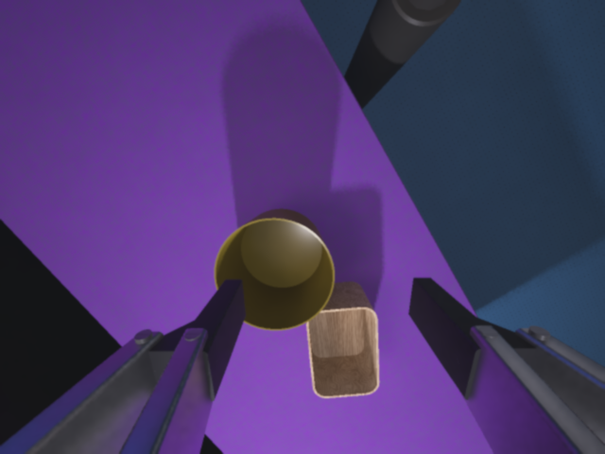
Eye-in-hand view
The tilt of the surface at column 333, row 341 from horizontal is 0°.
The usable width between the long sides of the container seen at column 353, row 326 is 9 cm.
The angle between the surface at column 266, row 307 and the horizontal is 88°.
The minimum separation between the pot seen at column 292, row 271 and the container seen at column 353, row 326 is 1 cm.
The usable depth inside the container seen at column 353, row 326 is 7 cm.
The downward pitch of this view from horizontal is 78°.
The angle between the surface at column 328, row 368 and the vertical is 0°.
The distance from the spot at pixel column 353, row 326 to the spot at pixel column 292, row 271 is 14 cm.
